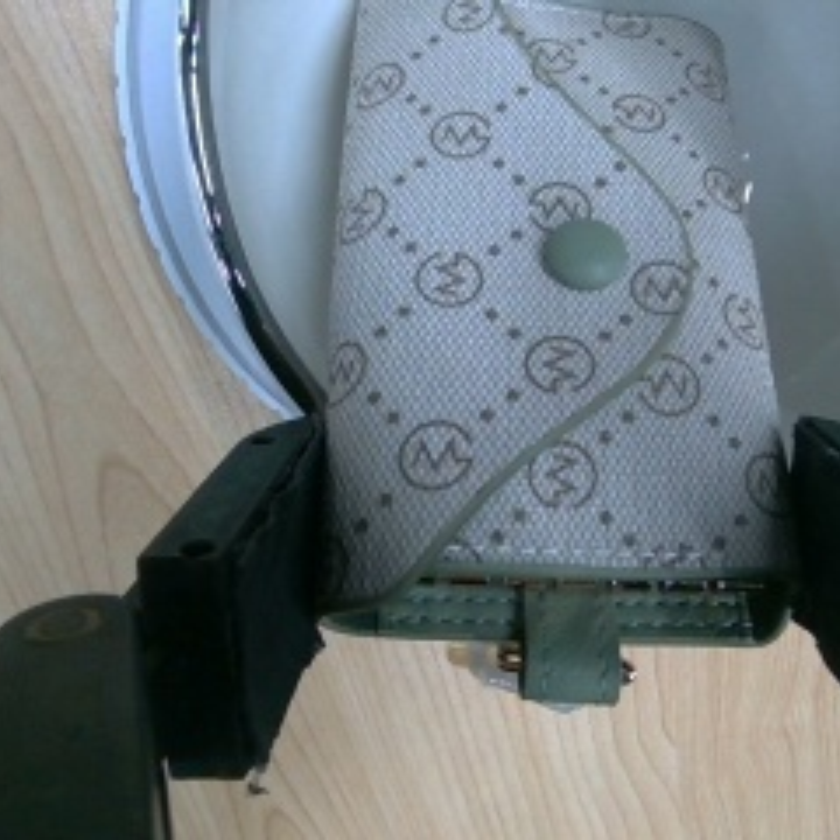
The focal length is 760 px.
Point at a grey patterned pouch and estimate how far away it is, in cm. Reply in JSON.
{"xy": [554, 463], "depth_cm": 8.3}
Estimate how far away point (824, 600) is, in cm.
8.5
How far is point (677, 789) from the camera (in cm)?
28.0
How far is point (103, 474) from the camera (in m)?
0.167
